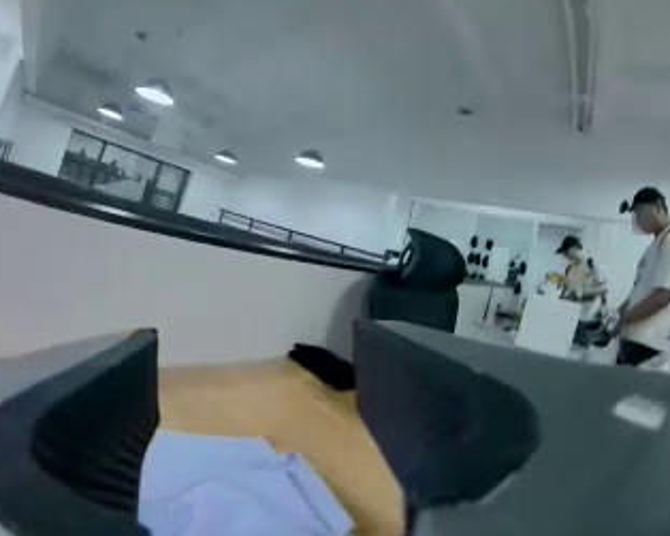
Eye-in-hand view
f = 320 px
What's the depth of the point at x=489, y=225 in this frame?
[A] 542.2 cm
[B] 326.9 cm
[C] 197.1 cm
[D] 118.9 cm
A
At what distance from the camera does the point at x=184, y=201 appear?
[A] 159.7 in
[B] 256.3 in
B
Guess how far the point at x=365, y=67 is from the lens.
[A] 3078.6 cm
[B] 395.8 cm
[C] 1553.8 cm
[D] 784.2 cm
B
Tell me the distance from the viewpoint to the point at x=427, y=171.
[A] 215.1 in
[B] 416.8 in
A
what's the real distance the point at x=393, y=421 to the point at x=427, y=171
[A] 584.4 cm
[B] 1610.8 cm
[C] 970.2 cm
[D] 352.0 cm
A
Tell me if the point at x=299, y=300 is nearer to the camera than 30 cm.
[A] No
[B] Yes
A
